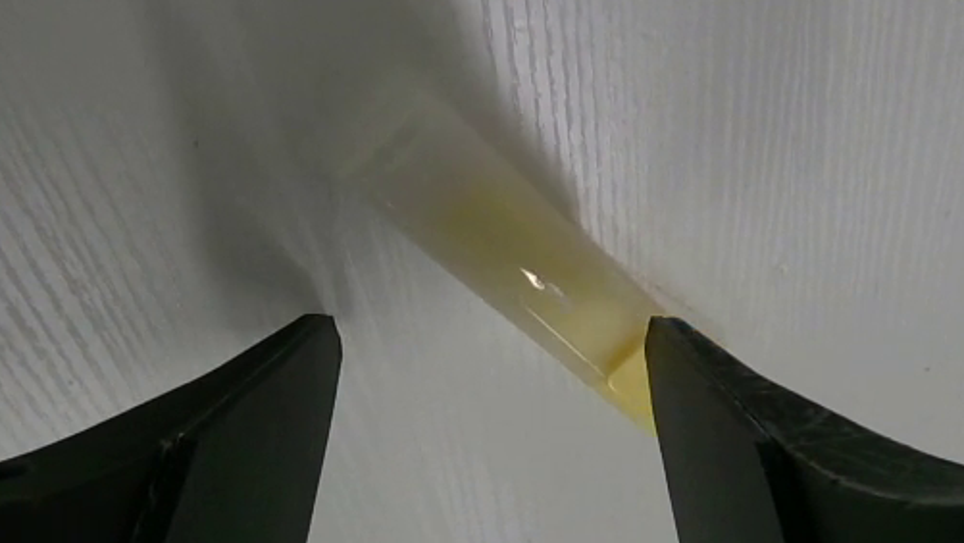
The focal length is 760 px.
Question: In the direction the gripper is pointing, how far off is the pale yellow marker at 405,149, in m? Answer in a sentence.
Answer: The axial distance from the jaws to the pale yellow marker at 405,149 is 0.020 meters.

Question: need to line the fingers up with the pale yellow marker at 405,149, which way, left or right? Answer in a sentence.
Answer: Compared with the jaws, the pale yellow marker at 405,149 is off to the left.

